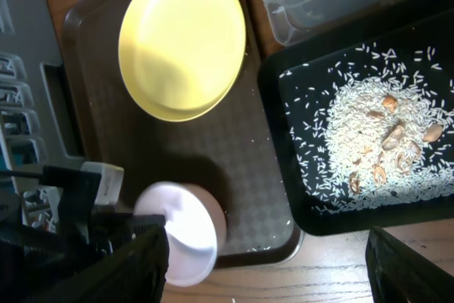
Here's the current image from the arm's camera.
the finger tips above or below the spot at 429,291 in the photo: above
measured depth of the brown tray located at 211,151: 0.344 metres
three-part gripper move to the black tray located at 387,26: right 0.118 metres, then up 0.071 metres, then forward 0.217 metres
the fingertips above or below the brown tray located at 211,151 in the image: below
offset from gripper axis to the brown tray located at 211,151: left 0.068 metres, then down 0.074 metres
